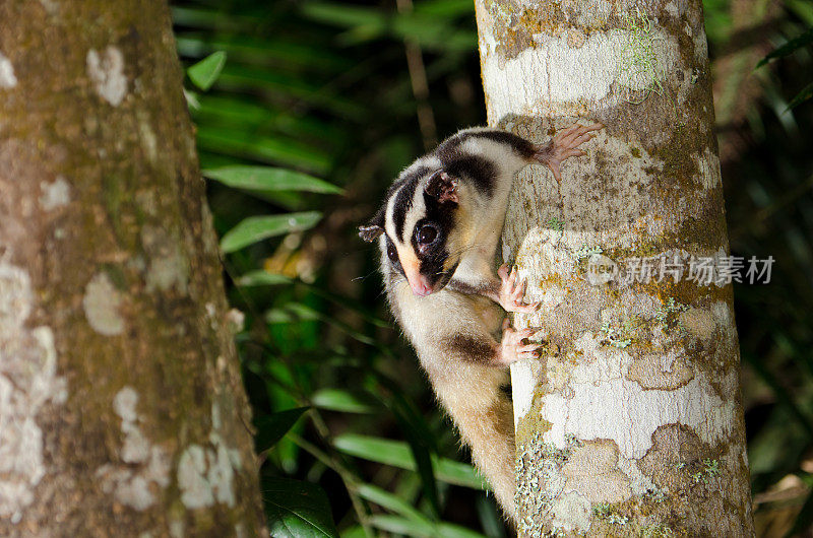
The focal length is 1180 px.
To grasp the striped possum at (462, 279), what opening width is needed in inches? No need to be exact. 3 inches
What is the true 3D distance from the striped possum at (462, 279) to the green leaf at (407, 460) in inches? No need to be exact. 5 inches
